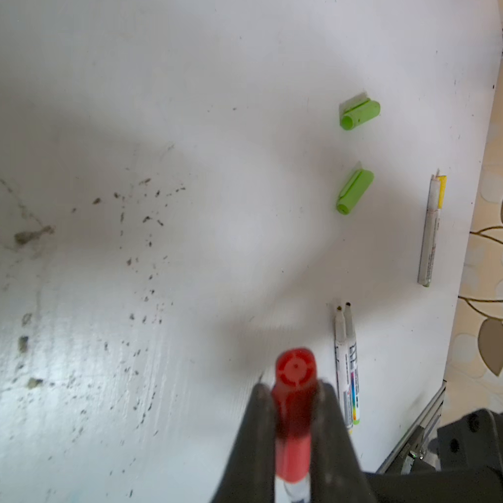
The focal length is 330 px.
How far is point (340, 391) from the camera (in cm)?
28.2
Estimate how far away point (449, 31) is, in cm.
38.8
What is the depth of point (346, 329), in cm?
27.3
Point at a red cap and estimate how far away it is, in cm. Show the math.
Pixel: (295, 368)
Endpoints: (285, 481), (298, 348)
Span in pixels = sqrt((298 - 285)^2 + (481 - 348)^2) = 134 px
Physical span: about 3.6 cm
Depth = focal length * physical span / span in pixels = 330 * 3.6 / 134 = 8.9 cm
